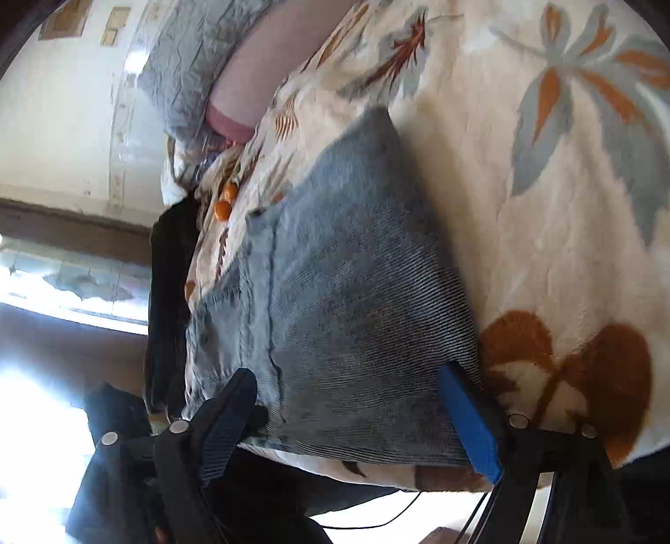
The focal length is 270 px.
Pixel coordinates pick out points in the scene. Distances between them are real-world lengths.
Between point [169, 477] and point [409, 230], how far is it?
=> approximately 4.8 in
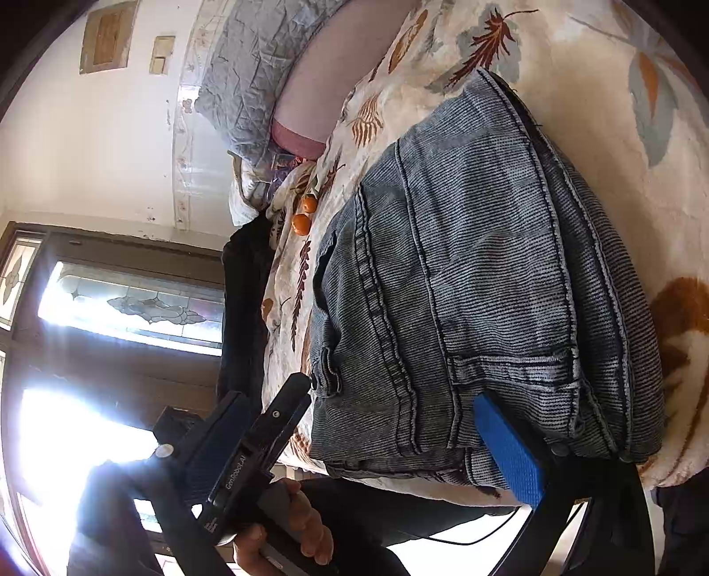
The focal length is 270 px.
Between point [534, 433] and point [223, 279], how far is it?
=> approximately 59.4 in
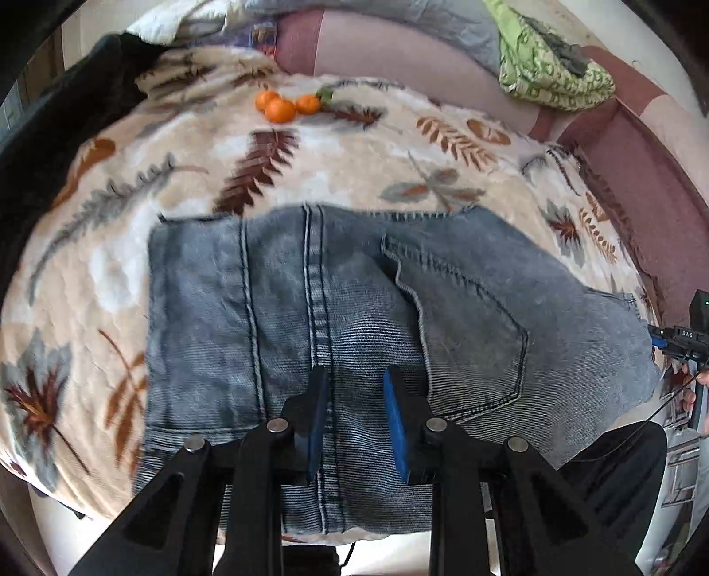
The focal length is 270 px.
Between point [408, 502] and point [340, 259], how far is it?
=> approximately 5.2 in
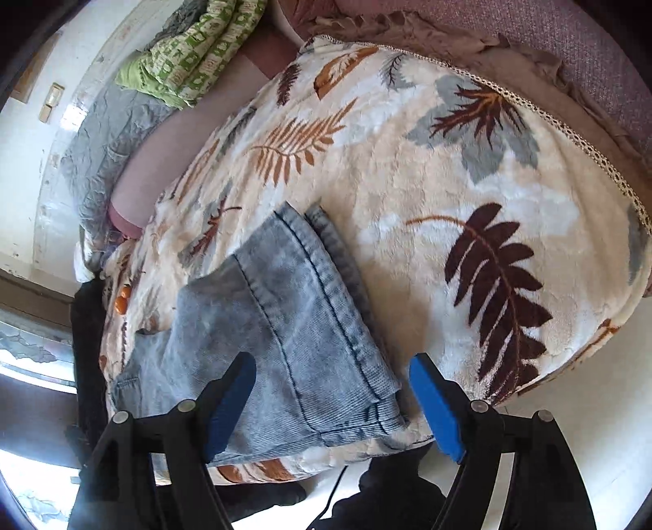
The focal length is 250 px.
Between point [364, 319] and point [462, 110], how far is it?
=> approximately 7.8 in
